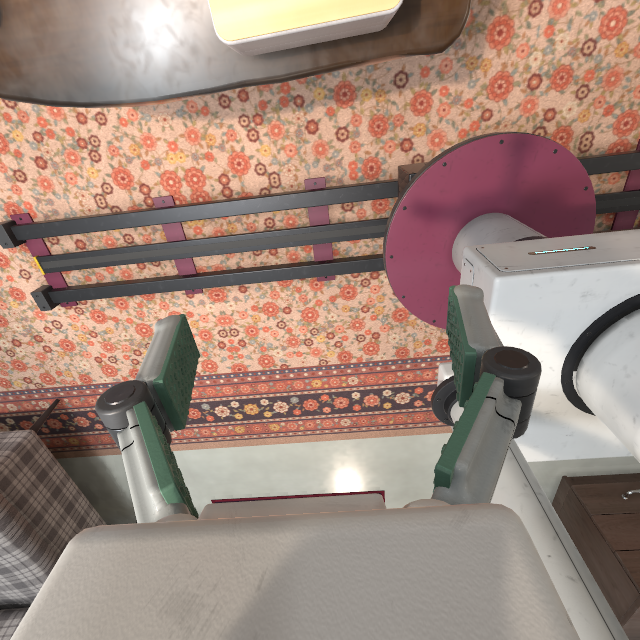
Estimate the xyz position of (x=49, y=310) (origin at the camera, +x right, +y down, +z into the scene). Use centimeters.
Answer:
(-89.8, -3.2, 115.2)

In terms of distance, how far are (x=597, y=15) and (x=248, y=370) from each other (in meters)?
1.385

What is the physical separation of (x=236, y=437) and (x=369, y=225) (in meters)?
1.082

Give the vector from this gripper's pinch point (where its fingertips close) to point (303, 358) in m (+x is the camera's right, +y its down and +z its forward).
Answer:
(-0.061, 0.142, 1.149)

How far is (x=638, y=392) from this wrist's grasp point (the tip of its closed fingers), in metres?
0.348

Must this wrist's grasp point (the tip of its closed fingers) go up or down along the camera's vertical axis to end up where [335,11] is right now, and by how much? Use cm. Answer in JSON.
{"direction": "up", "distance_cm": 34.9}

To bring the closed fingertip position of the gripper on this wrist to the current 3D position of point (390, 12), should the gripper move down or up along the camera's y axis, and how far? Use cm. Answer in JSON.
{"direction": "up", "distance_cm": 35.1}

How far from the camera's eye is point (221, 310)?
1206 millimetres

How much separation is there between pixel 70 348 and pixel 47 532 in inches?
27.43

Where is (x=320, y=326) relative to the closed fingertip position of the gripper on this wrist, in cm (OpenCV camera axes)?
(0.3, 2.0, 107.5)

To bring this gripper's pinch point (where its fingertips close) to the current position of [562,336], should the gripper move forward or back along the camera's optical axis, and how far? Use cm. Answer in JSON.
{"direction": "forward", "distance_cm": 22.8}

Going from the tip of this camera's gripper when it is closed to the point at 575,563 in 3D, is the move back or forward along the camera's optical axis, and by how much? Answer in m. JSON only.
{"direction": "forward", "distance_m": 0.101}

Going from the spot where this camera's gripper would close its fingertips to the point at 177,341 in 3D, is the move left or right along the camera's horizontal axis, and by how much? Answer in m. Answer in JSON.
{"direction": "left", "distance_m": 0.057}

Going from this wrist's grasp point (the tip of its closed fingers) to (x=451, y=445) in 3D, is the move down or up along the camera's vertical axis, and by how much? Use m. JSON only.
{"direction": "down", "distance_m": 0.026}

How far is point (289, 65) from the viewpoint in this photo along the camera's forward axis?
0.503 meters

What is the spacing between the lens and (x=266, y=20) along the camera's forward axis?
39.4 centimetres

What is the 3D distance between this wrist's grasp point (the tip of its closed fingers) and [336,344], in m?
1.119

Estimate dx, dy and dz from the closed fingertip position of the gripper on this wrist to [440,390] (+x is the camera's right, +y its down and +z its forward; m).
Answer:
(0.150, 0.084, 0.269)

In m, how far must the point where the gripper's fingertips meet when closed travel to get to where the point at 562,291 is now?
0.323

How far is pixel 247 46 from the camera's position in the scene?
1.412 ft
